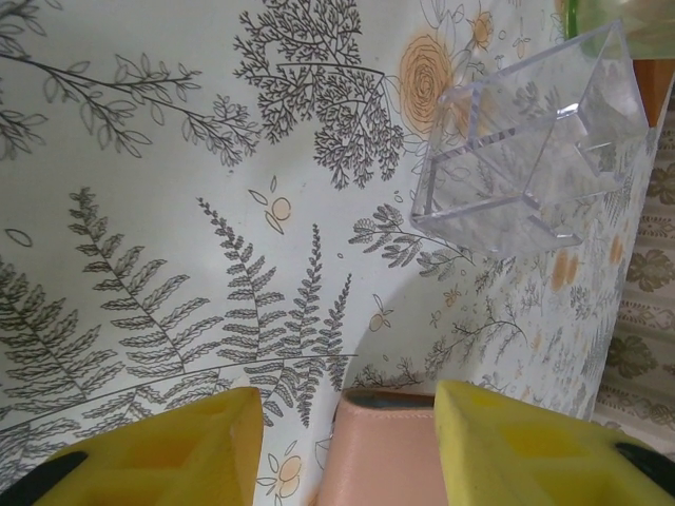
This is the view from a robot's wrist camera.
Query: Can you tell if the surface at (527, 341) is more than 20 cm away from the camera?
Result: Yes.
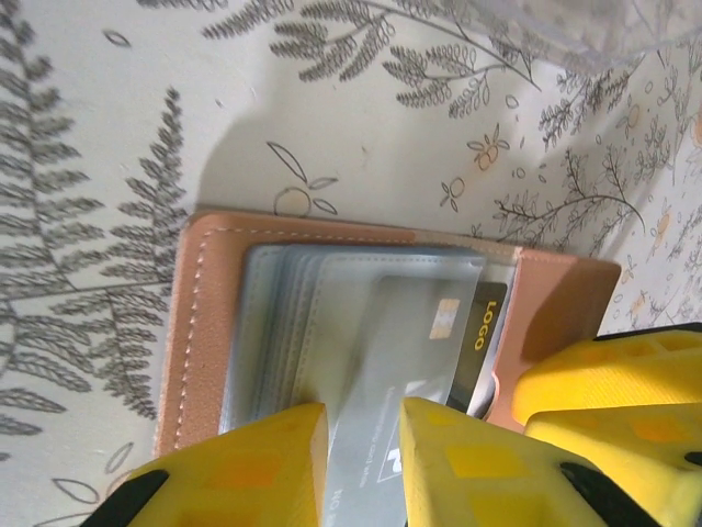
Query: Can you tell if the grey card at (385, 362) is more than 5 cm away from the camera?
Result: Yes.
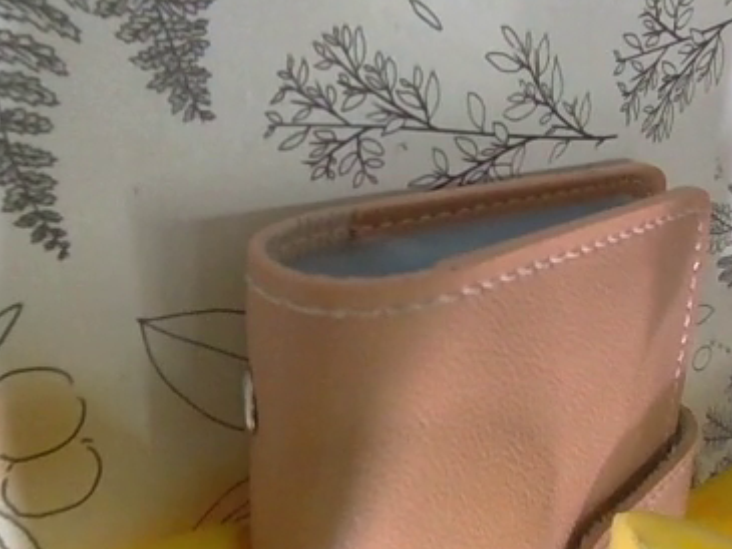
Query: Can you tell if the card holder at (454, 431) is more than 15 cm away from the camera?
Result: No.
